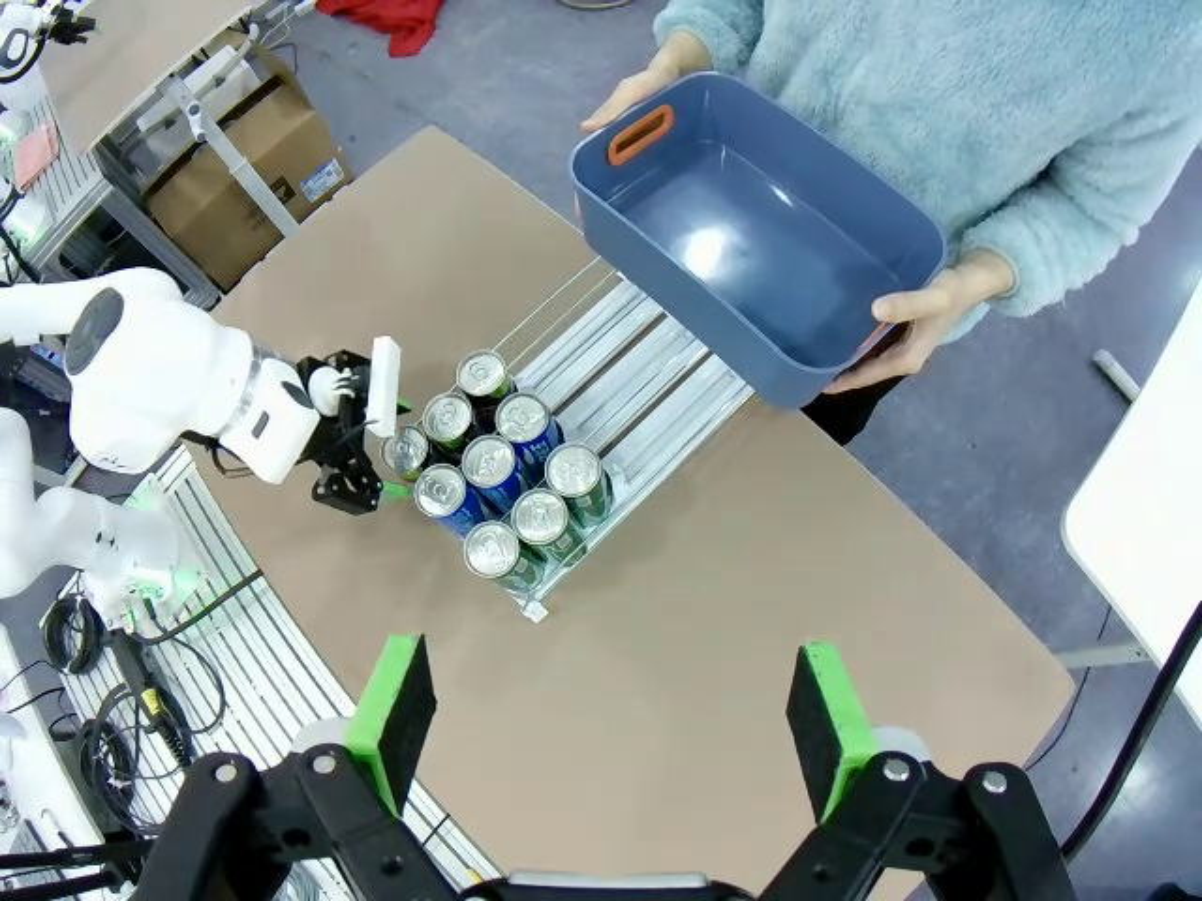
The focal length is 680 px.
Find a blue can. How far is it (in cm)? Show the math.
Position in the image: (444, 496)
Opposite edges: (430, 516), (468, 485)
Size in the image = √((468 - 430)² + (516 - 485)²) = 49 px
Actual size ≈ 4.7 cm
Depth = focal length × actual size / size in the image = 680 × 4.7 / 49 = 65.2 cm
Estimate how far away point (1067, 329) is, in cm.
169.4
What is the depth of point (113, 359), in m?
0.37
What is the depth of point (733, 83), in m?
0.54
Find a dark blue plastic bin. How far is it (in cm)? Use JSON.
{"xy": [761, 235], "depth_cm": 58.8}
